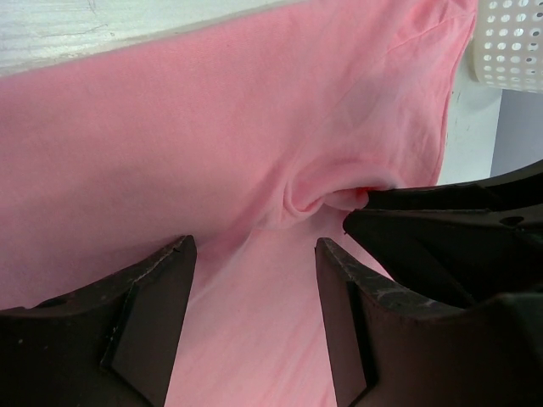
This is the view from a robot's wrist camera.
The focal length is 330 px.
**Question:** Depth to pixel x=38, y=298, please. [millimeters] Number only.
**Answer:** 115

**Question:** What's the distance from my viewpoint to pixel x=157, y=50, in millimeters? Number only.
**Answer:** 123

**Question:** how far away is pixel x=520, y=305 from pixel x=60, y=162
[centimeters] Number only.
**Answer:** 12.4

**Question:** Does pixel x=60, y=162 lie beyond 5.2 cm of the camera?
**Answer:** Yes

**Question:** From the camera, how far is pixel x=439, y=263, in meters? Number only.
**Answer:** 0.161

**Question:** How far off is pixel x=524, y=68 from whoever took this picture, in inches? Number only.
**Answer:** 12.0

